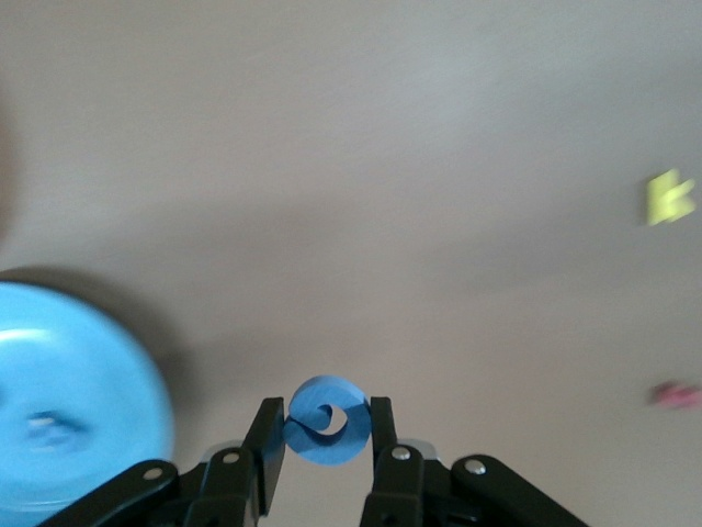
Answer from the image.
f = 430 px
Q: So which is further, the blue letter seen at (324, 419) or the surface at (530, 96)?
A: The surface at (530, 96)
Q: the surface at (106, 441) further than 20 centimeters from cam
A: Yes
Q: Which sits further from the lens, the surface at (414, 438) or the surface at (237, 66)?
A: The surface at (414, 438)
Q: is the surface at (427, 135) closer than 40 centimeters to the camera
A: Yes
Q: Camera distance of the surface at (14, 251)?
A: Approximately 27.7 centimeters
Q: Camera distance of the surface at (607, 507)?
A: Approximately 37.0 centimeters
